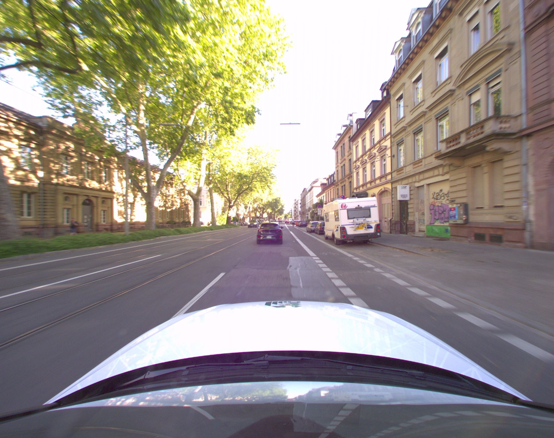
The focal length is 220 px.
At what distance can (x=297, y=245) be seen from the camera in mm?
13347

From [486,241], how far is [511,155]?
385 centimetres

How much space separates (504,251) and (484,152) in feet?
16.1

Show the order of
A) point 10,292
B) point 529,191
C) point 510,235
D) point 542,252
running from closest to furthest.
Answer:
1. point 10,292
2. point 542,252
3. point 529,191
4. point 510,235

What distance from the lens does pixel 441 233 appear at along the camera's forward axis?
43.2 feet

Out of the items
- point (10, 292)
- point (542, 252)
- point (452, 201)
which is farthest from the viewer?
point (452, 201)

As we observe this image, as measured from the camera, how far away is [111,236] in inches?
602

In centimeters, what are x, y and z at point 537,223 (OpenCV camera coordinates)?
(976, 16, 796)

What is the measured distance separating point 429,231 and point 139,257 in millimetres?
16795

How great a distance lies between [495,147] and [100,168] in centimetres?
3537

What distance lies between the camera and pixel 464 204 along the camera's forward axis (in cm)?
1089

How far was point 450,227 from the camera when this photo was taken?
12255 millimetres

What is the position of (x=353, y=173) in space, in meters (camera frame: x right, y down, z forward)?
(10.63, -6.18, 29.93)

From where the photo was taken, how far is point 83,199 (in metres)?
24.5

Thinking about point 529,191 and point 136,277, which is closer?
point 136,277

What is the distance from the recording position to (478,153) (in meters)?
10.3

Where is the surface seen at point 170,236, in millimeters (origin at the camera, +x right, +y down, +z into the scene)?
(-10550, 1746, 21598)

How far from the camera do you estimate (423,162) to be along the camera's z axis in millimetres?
14505

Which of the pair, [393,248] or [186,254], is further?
[393,248]

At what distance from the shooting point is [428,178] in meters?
14.2

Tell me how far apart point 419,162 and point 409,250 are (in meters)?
8.63

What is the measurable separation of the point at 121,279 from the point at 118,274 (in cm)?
79

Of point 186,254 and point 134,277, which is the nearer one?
point 134,277
